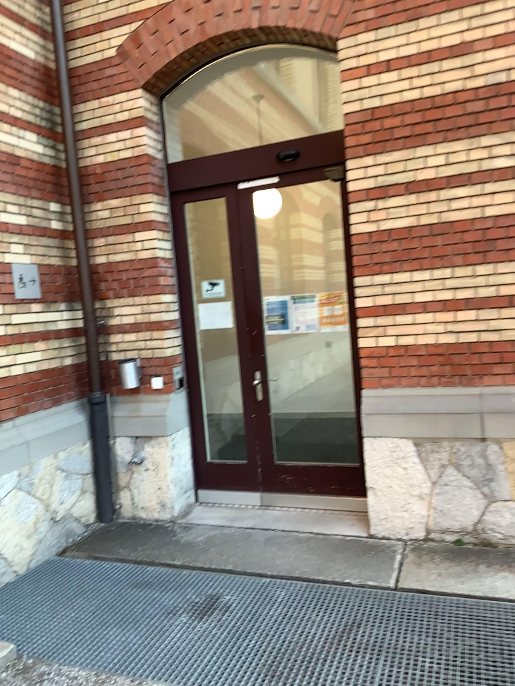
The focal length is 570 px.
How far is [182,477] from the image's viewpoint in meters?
4.66

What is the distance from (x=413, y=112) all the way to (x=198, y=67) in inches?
67.1

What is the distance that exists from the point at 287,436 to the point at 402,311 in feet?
4.59

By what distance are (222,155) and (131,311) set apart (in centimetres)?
143

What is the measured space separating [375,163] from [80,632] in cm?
329

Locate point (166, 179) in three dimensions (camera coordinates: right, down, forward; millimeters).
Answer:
(-719, -1247, 4547)

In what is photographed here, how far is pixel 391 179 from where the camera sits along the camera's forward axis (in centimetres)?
373

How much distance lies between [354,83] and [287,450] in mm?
2711

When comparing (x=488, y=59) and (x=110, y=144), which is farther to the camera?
(x=110, y=144)

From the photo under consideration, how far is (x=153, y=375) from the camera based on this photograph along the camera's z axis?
14.9 feet

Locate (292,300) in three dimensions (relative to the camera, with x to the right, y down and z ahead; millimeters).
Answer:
(280, -274, 4414)

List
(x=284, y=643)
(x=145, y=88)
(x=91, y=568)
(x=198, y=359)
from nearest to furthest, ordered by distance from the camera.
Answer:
1. (x=284, y=643)
2. (x=91, y=568)
3. (x=145, y=88)
4. (x=198, y=359)

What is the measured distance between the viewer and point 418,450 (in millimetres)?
3729

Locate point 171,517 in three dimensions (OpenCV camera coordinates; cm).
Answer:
(-66, 142, 446)

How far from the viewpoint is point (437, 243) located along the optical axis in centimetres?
366

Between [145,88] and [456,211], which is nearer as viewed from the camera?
[456,211]

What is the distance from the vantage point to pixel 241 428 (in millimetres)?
4617

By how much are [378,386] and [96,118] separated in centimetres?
299

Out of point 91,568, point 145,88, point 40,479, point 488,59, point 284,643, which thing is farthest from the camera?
point 145,88

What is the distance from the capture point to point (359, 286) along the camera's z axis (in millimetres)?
3857

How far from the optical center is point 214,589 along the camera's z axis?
11.0 ft

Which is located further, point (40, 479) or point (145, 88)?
point (145, 88)

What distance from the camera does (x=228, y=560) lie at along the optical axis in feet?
12.1
